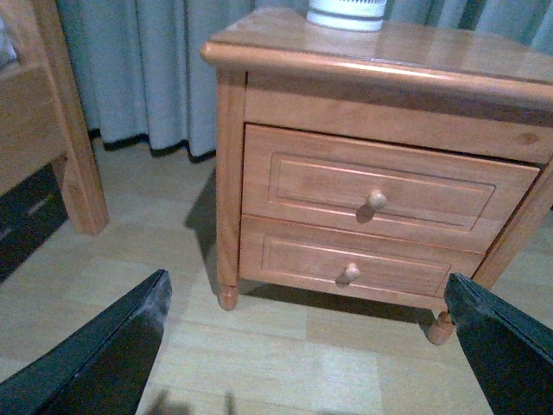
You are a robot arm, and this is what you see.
Question: Compare the depth of point (299, 397) and the nightstand at (234, 173); which is closer to the camera?
Answer: nightstand at (234, 173)

Question: distance camera the shut drawer at (380, 185)
(Unit: metres)
Answer: 0.457

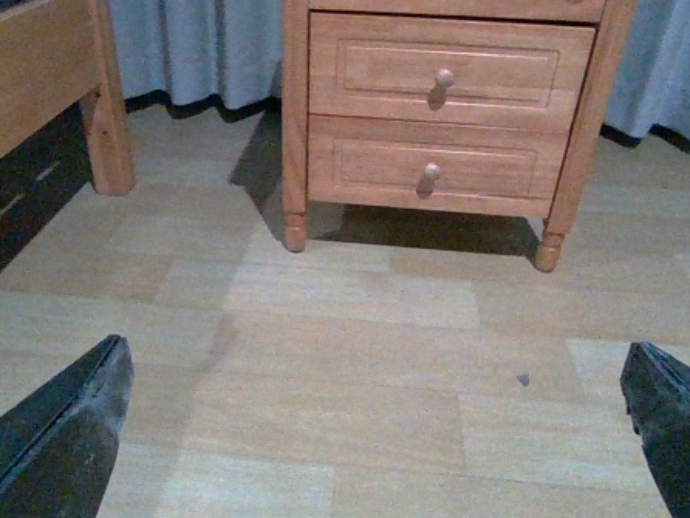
Question: Compare the depth of point (652, 362) and point (387, 44); which is closer to the camera?
Answer: point (652, 362)

Question: distance camera the floor at (367, 395)
(Unit: metres)
Answer: 0.771

